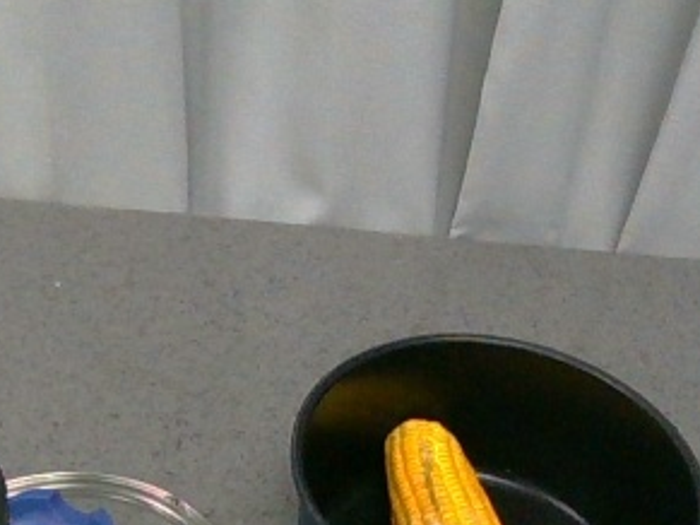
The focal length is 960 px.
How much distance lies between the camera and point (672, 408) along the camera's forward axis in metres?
0.575

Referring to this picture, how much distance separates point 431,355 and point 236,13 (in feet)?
1.020

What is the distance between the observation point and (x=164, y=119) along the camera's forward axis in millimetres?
686

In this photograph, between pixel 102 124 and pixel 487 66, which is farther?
pixel 102 124

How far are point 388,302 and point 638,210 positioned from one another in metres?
0.203

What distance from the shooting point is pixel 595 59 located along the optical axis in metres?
0.656

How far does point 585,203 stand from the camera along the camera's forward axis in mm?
715

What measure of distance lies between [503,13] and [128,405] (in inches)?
13.20

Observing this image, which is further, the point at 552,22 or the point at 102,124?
the point at 102,124

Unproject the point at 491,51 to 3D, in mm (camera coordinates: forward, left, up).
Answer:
(649, -94, 139)

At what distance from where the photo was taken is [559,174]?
695mm

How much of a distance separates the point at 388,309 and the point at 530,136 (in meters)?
0.158

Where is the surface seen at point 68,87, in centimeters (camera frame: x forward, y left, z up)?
(67.7, 19.9, 12.3)

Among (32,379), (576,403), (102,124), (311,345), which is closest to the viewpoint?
(576,403)

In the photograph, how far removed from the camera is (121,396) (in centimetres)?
53.9

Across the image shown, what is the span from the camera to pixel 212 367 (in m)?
0.568

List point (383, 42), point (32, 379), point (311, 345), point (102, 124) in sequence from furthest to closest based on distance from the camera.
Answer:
point (102, 124) > point (383, 42) > point (311, 345) > point (32, 379)

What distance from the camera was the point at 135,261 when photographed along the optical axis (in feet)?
2.178

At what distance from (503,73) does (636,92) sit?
0.101 m

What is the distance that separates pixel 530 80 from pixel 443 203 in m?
0.116

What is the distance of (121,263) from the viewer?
662mm

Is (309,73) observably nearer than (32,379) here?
No

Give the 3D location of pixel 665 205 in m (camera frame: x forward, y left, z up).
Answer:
(0.704, -0.227, 0.040)
